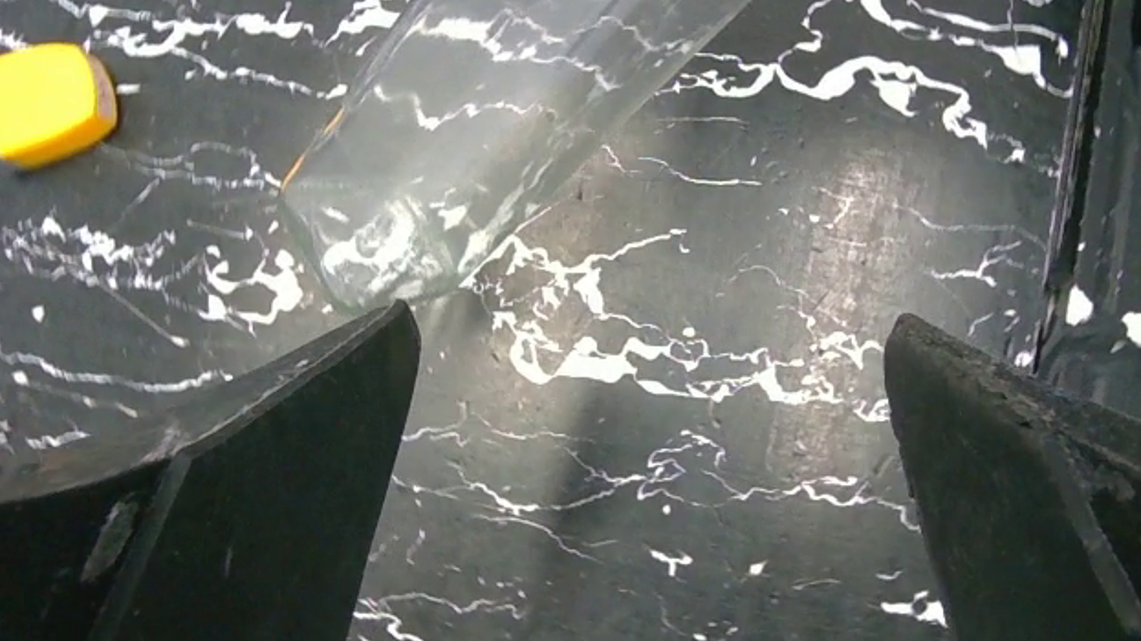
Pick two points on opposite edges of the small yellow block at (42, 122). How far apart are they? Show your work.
Actual size ≈ 4.9 cm
Endpoints: (21, 48), (54, 164)
Size in the image = √((54 - 21)² + (164 - 48)²) = 121 px
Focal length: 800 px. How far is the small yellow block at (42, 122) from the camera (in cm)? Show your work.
Depth = focal length · actual size / size in the image = 800 · 4.9 / 121 = 32.4 cm
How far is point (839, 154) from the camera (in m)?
0.350
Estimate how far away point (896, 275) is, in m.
0.341
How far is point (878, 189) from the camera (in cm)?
34.8
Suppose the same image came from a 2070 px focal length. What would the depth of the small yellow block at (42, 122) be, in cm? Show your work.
Depth = focal length · actual size / size in the image = 2070 · 4.9 / 121 = 83.8 cm
